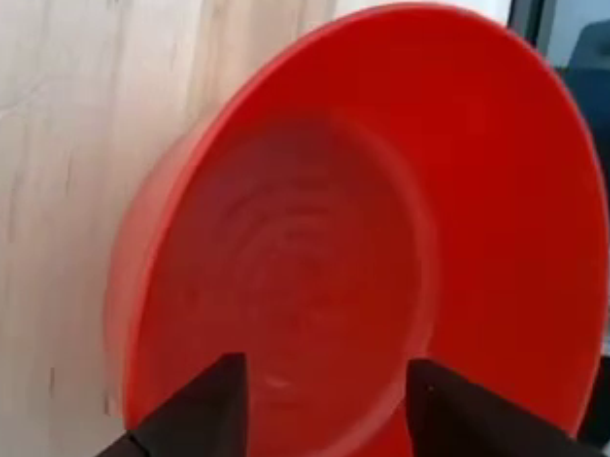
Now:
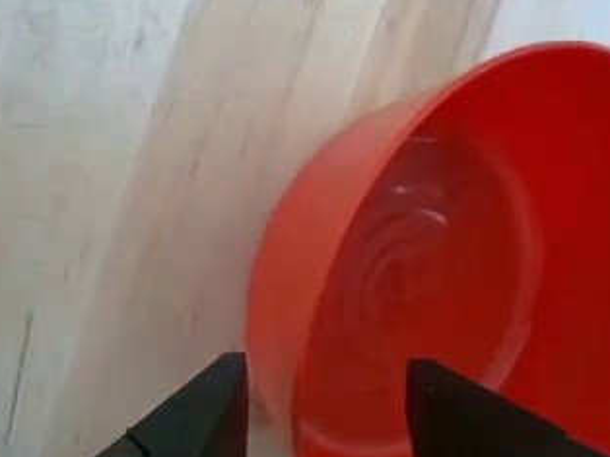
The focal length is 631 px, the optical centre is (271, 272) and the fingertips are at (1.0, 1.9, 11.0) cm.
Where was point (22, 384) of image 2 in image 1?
out of view
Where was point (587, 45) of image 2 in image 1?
[414, 5]
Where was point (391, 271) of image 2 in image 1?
[275, 280]
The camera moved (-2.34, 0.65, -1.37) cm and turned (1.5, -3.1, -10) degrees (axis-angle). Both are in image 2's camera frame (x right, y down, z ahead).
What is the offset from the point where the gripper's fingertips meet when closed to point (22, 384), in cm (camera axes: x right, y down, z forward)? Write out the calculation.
Match in image 1: out of view, so can't triangulate
Depth ≈ 12.7 cm
Right of the camera = (x - centre x) * depth / focal length = (22 - 271) * 12.7 / 631 = -5.0 cm
Down from the camera = (y - centre y) * depth / focal length = (384 - 272) * 12.7 / 631 = 2.3 cm
From the fingertips = (right, down, depth) - fingertips = (-5.0, 2.3, 12.7) - (1.0, 1.9, 11.0) = (-6.0, 0.4, 1.7) cm
Between the fingers? no
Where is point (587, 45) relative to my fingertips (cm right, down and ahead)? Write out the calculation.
Match in image 1: (414, 5)
Lens distortion: small
With the camera's turn undone = (414, 5) rotated by (-1.5, 3.1, 10) degrees = (492, 52)
Shift in x = 492 - 587 = -95 px
Pixels from centre = 492 - 271 = 221 px
Depth = (focal length * move right - pixels from centre * move ahead) / shift = (631 * (-2.34) - 221 * (-1.37)) / (-95) = (-1476.54 - (-302.77)) / (-95) = -1173.77 / (-95) = 12.4 cm
Right of the camera = (x - centre x) * depth / focal length = (587 - 271) * 12.4 / 631 = 6.2 cm
Down from the camera = (y - centre y) * depth / focal length = (45 - 272) * 12.4 / 631 = -4.5 cm
From the fingertips = (right, down, depth) - fingertips = (6.2, -4.5, 12.4) - (1.0, 1.9, 11.0) = (5.2, -6.4, 1.4) cm
Between the fingers? no
